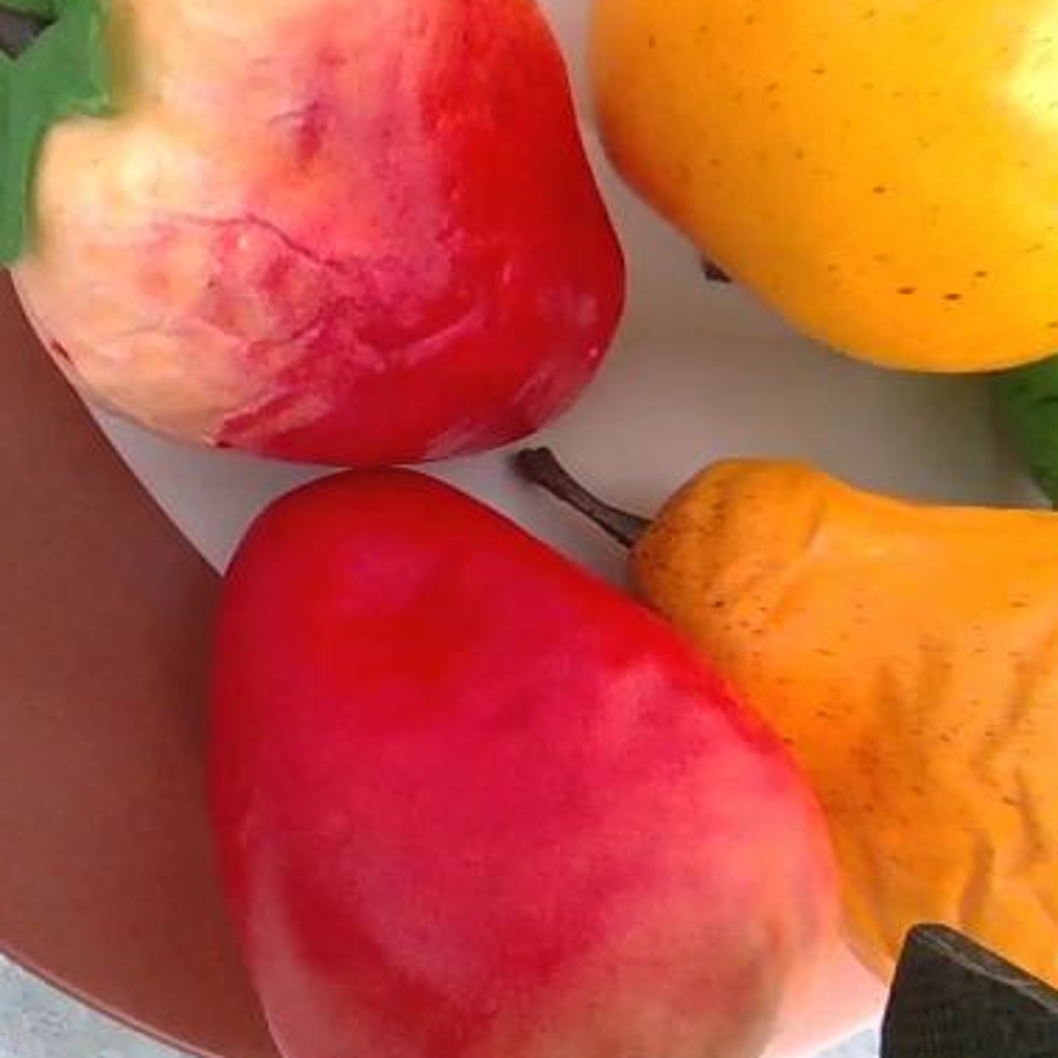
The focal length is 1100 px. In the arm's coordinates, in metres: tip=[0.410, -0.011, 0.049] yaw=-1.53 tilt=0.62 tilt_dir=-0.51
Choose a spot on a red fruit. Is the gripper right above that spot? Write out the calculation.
Red fruit: at (527, 860)
Spot straight below the gripper: (392, 990)
Gap right in the picture ≈ 0.010 m
Gap up in the picture ≈ 0.011 m
Picture right, in the arm's axes = (cos(yaw), sin(yaw)) = (cos(-1.53), sin(-1.53)) = (0.041, -0.999)
Picture up, in the arm's axes = (-sin(yaw), cos(yaw)) = (0.999, 0.041)
Move = gap right × picture right + gap up × picture up = 0.010 × (0.041, -0.999) + 0.011 × (0.999, 0.041) = (0.011, -0.010) m
Target = tip + move = (0.410, -0.011) + (0.011, -0.010) = (0.421, -0.021) m
Distance to move = √(0.011² + (-0.010)²) = 0.015 m
Lined up (within 0.02 m)? 0.015 < 0.02, so yes
